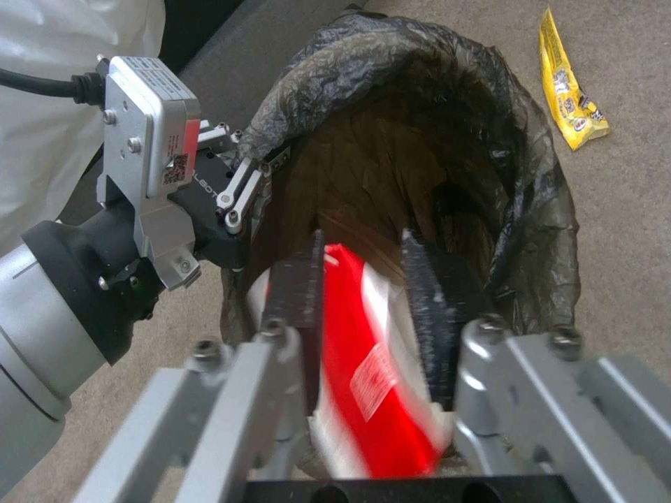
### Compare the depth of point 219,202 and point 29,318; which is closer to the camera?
Point 29,318

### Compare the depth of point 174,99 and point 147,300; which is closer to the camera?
Point 174,99

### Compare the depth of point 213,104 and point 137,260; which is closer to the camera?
Point 137,260

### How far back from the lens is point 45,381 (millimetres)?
~169 millimetres

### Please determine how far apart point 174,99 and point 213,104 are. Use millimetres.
~591 millimetres

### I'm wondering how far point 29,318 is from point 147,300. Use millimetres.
~54 millimetres

